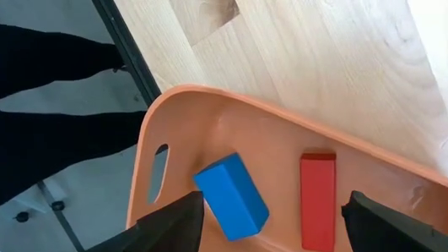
which side of the image does the long red brick @ x=318, y=201 need to move toward to line up with the gripper? Format: JSON -> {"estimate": "left"}
To get to the blue brick @ x=231, y=196 in this view, which way must the long red brick @ x=318, y=201 slide, left or right? Format: JSON -> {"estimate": "left"}
Considering only down and up in the image, which one backs the gripper off from the long red brick @ x=318, y=201? Format: JSON -> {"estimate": "up"}
